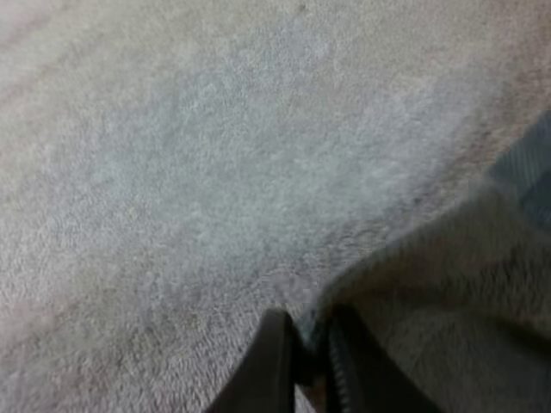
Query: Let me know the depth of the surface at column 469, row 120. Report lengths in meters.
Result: 0.270 m
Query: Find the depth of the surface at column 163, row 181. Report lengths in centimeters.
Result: 25.6 cm
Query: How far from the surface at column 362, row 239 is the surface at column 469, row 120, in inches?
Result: 3.5 in
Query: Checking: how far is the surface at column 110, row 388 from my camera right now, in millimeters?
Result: 217 mm
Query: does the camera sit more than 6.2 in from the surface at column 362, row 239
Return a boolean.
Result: true
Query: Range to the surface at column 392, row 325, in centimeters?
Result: 17.7 cm
